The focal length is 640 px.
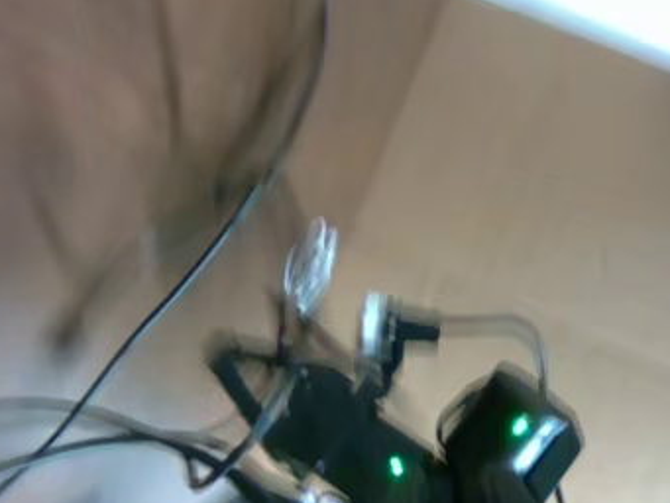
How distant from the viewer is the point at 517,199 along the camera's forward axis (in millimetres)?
920

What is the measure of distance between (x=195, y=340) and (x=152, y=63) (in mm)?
294

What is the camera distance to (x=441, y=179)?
964 millimetres

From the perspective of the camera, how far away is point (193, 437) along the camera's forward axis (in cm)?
70.3

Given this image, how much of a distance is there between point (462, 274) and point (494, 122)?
23.0 centimetres

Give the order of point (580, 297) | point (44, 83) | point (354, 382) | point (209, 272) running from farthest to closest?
point (580, 297) → point (209, 272) → point (354, 382) → point (44, 83)

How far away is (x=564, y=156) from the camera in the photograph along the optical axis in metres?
0.902

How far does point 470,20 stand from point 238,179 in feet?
1.865

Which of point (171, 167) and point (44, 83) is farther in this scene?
point (171, 167)

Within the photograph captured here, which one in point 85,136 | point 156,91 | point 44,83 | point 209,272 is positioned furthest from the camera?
point 209,272

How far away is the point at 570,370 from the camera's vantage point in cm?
90.8

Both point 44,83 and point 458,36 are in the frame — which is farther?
point 458,36

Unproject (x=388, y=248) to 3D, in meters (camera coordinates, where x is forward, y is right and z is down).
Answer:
(0.974, 0.084, -0.004)

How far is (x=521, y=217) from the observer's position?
0.919 metres

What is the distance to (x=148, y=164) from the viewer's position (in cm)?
39.1

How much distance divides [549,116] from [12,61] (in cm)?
78.1

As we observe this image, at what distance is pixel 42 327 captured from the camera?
0.364m

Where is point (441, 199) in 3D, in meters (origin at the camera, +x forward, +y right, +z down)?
(0.962, 0.163, -0.079)

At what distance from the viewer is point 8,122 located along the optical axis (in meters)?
0.281

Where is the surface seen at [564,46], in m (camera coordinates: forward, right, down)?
(0.899, 0.337, -0.302)

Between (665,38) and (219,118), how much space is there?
0.675 m

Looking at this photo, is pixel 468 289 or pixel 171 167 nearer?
pixel 171 167

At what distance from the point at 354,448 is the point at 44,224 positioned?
203 millimetres
